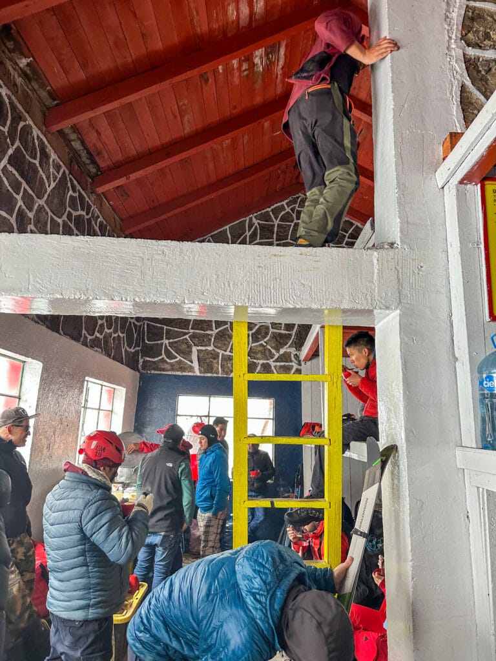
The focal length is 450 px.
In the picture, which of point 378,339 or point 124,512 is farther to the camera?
point 124,512

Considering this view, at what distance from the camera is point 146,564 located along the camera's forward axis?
3.48m

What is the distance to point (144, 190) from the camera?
4.92 metres

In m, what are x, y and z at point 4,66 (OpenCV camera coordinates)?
(-1.59, -1.73, 2.96)

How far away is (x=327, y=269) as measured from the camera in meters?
1.29

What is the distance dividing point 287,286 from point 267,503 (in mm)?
673

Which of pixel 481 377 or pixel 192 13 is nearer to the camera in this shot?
pixel 481 377

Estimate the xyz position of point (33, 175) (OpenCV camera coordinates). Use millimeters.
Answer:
(-1638, -1183, 3459)

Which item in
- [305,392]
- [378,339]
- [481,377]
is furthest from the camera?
[305,392]

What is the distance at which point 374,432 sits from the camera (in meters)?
2.23

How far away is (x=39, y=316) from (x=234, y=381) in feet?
8.93

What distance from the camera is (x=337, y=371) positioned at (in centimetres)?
145

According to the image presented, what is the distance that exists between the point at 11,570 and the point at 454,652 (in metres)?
2.52

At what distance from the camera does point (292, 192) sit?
674cm

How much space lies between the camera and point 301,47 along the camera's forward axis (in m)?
3.93

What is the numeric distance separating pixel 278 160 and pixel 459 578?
5259mm

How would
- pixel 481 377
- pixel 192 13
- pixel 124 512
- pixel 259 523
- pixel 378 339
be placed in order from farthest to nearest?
pixel 259 523
pixel 192 13
pixel 124 512
pixel 378 339
pixel 481 377

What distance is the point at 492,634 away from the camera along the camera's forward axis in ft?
3.48

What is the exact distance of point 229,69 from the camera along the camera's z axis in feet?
12.7

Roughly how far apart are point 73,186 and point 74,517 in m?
3.18

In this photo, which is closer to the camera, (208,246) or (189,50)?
(208,246)

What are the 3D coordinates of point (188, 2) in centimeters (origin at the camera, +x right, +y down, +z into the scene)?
(-40, -221, 304)

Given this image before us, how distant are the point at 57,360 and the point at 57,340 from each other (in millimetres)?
171
